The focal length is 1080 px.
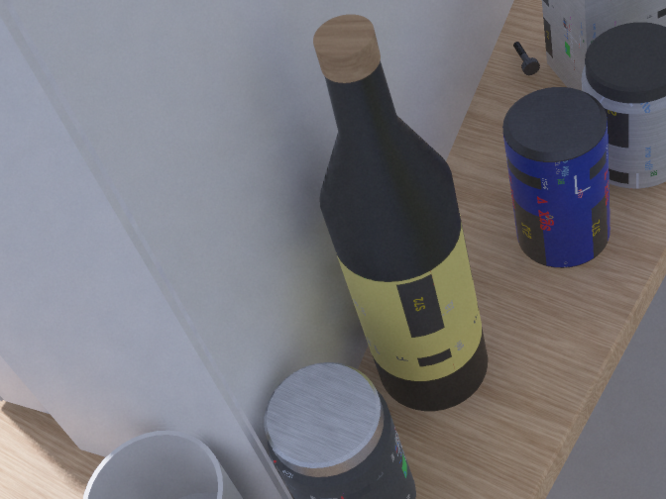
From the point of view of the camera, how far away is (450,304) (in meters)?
0.642

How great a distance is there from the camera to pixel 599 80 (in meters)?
0.734

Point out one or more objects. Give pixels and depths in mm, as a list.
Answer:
- bottle (396, 232): 578 mm
- bolt (528, 61): 887 mm
- can (559, 175): 691 mm
- jar (335, 437): 593 mm

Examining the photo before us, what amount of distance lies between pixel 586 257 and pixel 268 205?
278 millimetres

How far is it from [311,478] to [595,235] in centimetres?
28.0

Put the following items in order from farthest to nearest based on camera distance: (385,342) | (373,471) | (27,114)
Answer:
(385,342)
(373,471)
(27,114)

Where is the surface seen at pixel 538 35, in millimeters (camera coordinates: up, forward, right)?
(183, 924, 176)

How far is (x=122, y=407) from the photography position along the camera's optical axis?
0.660m

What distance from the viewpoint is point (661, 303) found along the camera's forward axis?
166.3 cm

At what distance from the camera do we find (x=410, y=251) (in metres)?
0.590

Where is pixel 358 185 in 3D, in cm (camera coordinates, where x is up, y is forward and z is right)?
(3.4, 56.8, 1.3)

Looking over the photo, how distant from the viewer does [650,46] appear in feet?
2.435

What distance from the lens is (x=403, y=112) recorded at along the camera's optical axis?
75.3cm

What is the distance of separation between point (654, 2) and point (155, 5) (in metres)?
0.465

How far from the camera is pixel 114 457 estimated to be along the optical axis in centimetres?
65.6

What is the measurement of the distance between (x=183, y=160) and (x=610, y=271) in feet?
1.241

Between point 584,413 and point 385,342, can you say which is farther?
point 584,413

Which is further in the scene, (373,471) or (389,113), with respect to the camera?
(373,471)
